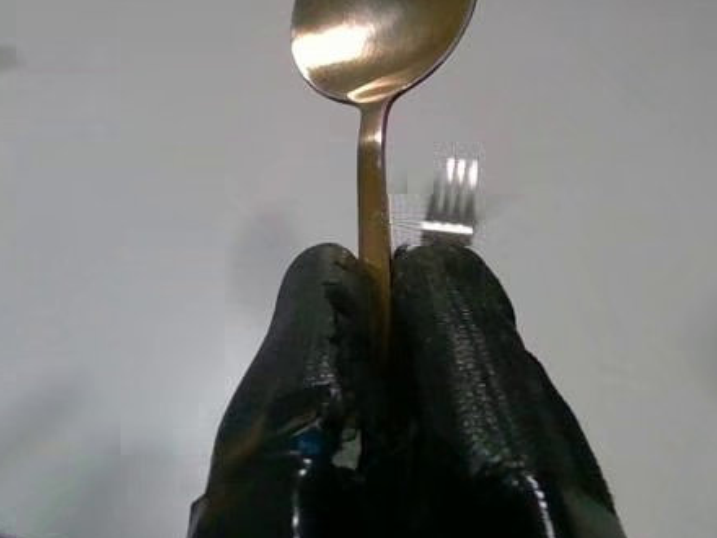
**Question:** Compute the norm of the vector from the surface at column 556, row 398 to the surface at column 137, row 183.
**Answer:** 32.6 centimetres

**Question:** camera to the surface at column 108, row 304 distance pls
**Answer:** 28.4 centimetres

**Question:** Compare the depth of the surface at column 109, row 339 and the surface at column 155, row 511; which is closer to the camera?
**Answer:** the surface at column 155, row 511

